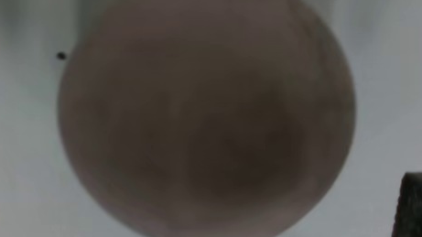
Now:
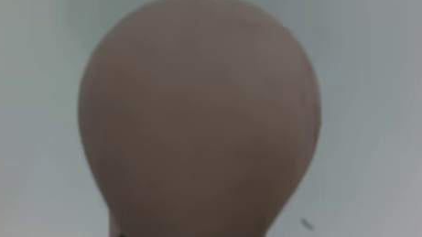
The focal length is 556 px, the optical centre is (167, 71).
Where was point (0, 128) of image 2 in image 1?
out of view
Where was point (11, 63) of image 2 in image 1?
out of view
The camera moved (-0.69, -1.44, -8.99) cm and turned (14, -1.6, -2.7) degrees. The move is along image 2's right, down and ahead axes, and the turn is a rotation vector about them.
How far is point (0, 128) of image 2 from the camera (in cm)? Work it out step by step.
In image 1: out of view, so can't triangulate
Estimated depth ≈ 24.3 cm
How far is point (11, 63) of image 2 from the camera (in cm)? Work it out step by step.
In image 1: out of view, so can't triangulate
Estimated depth ≈ 24.0 cm
